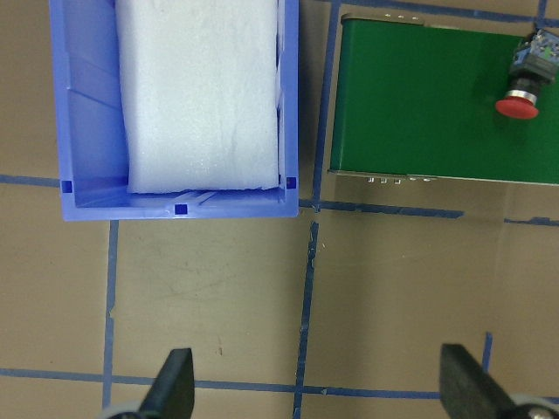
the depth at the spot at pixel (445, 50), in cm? ~40.4cm.
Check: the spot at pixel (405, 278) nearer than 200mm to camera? Nope.
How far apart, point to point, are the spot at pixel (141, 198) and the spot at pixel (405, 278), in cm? ~32.1cm.
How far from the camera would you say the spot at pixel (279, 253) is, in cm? ~49.0cm.
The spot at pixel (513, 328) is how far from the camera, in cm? ~52.5cm.
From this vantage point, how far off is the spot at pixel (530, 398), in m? ~0.540m.
